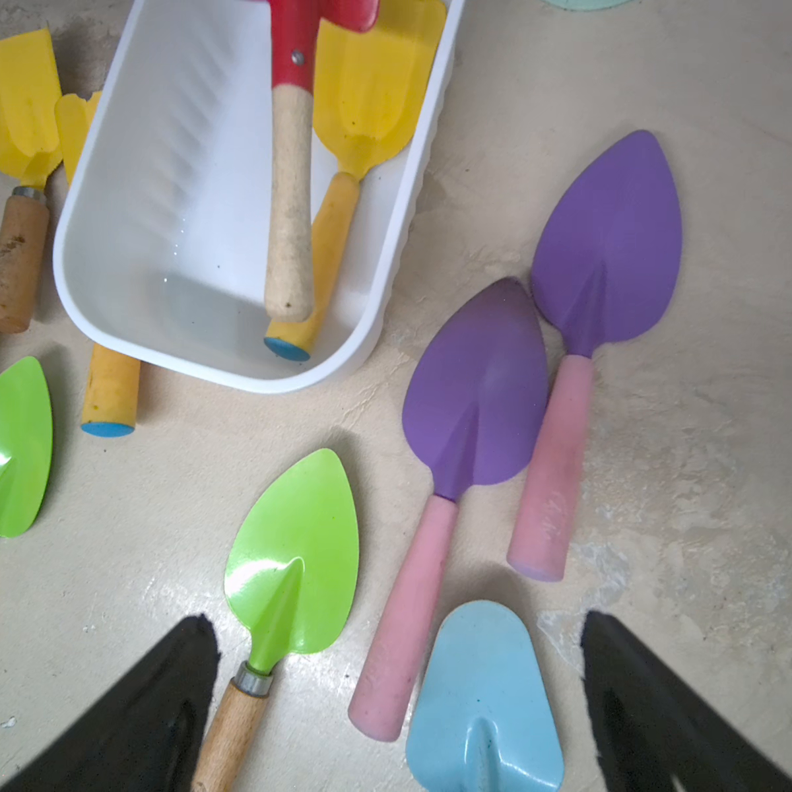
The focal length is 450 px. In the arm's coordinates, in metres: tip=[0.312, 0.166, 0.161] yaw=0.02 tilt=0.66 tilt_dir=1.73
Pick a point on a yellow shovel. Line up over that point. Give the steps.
Yellow shovel: at (373, 90)
Spot straight below the gripper: (424, 555)
Gap right in the image ≈ -0.028 m
Gap up in the image ≈ 0.248 m
Image right, in the arm's axes = (cos(yaw), sin(yaw)) = (cos(0.02), sin(0.02)) = (1.000, 0.020)
Image up, in the arm's axes = (-sin(yaw), cos(yaw)) = (-0.020, 1.000)
Move = gap right × image right + gap up × image up = -0.028 × (1.000, 0.020) + 0.248 × (-0.020, 1.000) = (-0.033, 0.247) m
Goal = tip + move = (0.312, 0.166) + (-0.033, 0.247) = (0.279, 0.413) m
Distance to move = √((-0.033)² + 0.247²) = 0.249 m
Lined up already (within 0.02 m)? 0.249 ≥ 0.02, so no
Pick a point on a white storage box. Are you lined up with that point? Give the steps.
White storage box: at (180, 206)
Spot straight below the gripper: (424, 555)
Gap right in the image ≈ -0.152 m
Gap up in the image ≈ 0.192 m
Image right, in the arm's axes = (cos(yaw), sin(yaw)) = (cos(0.02), sin(0.02)) = (1.000, 0.020)
Image up, in the arm's axes = (-sin(yaw), cos(yaw)) = (-0.020, 1.000)
Move = gap right × image right + gap up × image up = -0.152 × (1.000, 0.020) + 0.192 × (-0.020, 1.000) = (-0.156, 0.189) m
Goal = tip + move = (0.312, 0.166) + (-0.156, 0.189) = (0.156, 0.355) m
Distance to move = √((-0.156)² + 0.189²) = 0.245 m
Lined up (within 0.02 m)? 0.245 ≥ 0.02, so no
